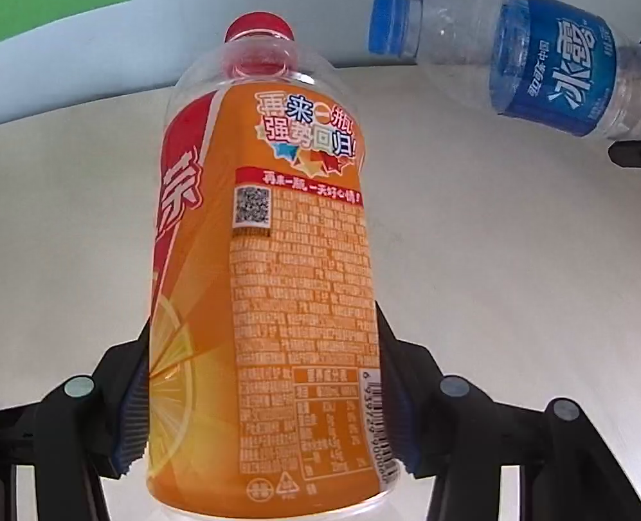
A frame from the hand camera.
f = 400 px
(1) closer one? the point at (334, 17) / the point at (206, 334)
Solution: The point at (206, 334)
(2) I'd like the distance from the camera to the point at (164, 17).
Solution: About 242 mm
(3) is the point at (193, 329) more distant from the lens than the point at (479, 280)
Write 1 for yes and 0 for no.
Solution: 0
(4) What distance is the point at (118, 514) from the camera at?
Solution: About 128 mm
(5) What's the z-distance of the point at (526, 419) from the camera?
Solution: About 75 mm
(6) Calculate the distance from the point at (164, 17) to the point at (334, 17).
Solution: About 133 mm
